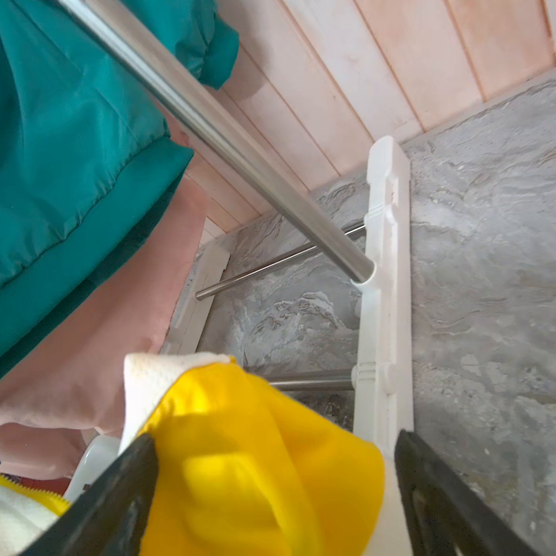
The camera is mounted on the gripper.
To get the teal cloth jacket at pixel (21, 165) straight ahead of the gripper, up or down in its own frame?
Move up.

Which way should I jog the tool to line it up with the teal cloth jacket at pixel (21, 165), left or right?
Left, that's it.

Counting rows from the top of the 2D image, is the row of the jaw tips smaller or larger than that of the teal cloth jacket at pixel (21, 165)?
The row number is larger for the jaw tips.

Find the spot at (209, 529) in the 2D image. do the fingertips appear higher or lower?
In the 2D image, the fingertips appear higher than the spot at (209, 529).

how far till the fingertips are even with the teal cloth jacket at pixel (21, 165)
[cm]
The teal cloth jacket at pixel (21, 165): 22.5 centimetres.

